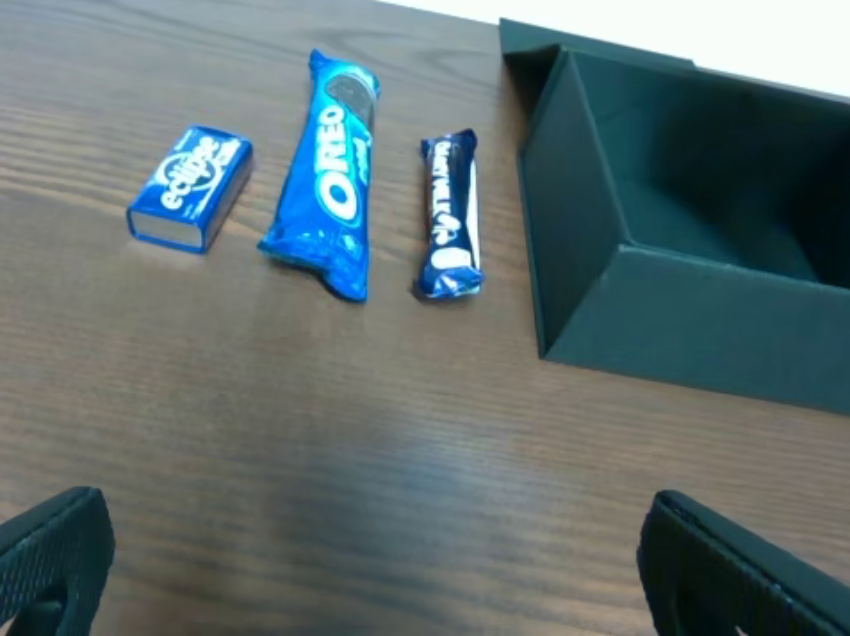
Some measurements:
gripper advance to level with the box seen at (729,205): 0.326 metres
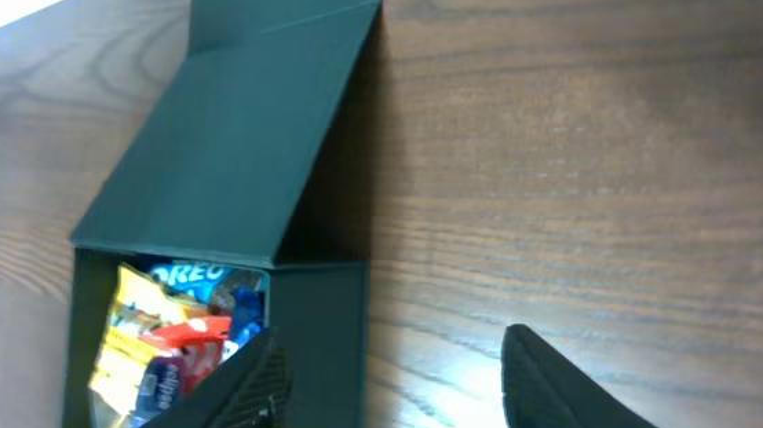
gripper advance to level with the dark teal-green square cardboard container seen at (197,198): 0.162 metres
